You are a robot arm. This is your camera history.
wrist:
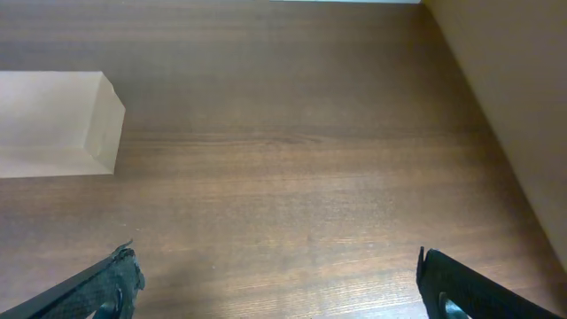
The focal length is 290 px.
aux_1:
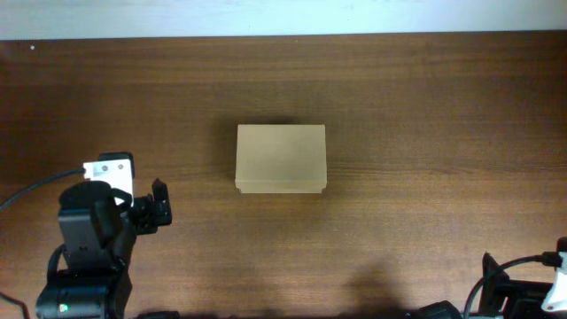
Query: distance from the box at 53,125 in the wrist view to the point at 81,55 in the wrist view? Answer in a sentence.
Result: The point at 81,55 in the wrist view lies at a distance from the box at 53,125 in the wrist view of about 0.291 m.
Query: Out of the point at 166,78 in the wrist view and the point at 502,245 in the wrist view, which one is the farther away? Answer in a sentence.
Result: Out of the point at 166,78 in the wrist view and the point at 502,245 in the wrist view, the one further from the camera is the point at 166,78 in the wrist view.
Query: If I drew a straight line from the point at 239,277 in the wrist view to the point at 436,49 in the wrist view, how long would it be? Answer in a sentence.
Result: The distance of the point at 239,277 in the wrist view from the point at 436,49 in the wrist view is about 0.694 m.
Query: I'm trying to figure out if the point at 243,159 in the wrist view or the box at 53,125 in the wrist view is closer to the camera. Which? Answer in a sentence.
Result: Comparing the point at 243,159 in the wrist view with the box at 53,125 in the wrist view, the nearer to the camera is the box at 53,125 in the wrist view.
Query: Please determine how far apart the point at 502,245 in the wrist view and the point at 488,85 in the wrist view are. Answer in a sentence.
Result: The 3D distance between the point at 502,245 in the wrist view and the point at 488,85 in the wrist view comes to 0.341 m.
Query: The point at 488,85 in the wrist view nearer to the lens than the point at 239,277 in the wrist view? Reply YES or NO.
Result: NO
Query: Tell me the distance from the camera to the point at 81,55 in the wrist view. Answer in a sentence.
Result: Seen from the camera, the point at 81,55 in the wrist view lies at a depth of 0.589 m.
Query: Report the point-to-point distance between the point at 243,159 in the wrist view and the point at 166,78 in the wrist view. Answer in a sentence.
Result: Measured in 3D, the distance from the point at 243,159 in the wrist view to the point at 166,78 in the wrist view is 0.243 m.
